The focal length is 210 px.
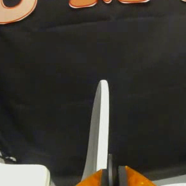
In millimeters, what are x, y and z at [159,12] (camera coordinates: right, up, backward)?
(342, 484, -966)

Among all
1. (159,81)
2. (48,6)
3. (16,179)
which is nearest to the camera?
(16,179)

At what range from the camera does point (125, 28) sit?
1.00 m

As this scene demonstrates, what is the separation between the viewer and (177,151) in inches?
53.70

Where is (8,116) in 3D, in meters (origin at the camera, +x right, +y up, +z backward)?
(-0.565, -0.183, -1.291)

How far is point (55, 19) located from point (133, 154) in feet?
3.63

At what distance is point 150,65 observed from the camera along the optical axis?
1.08 meters

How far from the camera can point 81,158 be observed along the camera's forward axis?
4.550 feet

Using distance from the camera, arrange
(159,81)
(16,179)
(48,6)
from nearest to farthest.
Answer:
(16,179) → (48,6) → (159,81)

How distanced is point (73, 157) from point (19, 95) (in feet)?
2.02

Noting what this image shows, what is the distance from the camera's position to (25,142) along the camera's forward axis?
4.437ft

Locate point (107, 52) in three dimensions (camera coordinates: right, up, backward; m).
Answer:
(0.073, 0.242, -1.054)

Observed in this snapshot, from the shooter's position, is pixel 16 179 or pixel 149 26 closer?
pixel 16 179

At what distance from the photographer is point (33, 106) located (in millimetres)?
1212

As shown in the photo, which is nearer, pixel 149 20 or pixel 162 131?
pixel 149 20

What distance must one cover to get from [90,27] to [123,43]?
19.8 cm

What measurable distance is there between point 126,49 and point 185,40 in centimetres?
34.5

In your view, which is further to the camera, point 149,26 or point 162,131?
point 162,131

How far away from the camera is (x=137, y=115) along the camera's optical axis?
3.992 ft

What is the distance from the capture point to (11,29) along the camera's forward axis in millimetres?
992

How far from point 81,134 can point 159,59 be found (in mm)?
705

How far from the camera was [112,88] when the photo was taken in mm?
1142

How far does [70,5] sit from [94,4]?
120 mm
